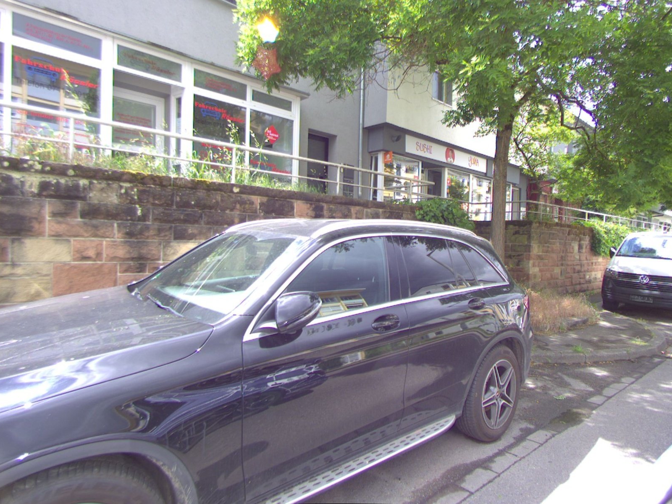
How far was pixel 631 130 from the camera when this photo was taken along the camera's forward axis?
556cm

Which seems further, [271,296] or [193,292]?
[271,296]

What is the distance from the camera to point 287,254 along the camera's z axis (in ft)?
7.60

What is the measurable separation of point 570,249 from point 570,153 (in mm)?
2370

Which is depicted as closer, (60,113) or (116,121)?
(60,113)

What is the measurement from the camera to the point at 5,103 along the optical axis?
343cm

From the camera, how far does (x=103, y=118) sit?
388cm

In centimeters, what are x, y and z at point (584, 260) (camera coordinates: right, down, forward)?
(685, 22, 1139)

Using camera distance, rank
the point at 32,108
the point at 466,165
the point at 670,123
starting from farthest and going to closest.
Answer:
the point at 466,165 → the point at 670,123 → the point at 32,108

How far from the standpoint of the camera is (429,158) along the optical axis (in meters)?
13.1

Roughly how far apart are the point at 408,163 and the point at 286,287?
9.88 meters

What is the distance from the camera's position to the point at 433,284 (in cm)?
321

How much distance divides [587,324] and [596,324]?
0.17m

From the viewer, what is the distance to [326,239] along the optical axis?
232cm

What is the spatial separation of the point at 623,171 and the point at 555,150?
21.5 feet

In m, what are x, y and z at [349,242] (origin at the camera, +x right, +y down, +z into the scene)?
(0.09, -0.06, 2.65)

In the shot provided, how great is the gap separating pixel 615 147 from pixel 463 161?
903cm

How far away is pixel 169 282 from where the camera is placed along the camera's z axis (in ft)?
10.2

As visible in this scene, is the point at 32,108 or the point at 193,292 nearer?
the point at 193,292

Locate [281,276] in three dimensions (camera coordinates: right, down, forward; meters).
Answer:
(-0.49, 0.21, 3.72)

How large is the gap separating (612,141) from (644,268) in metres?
4.79

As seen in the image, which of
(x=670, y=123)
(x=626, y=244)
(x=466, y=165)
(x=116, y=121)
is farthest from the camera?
(x=466, y=165)

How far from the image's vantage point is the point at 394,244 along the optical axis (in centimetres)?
288
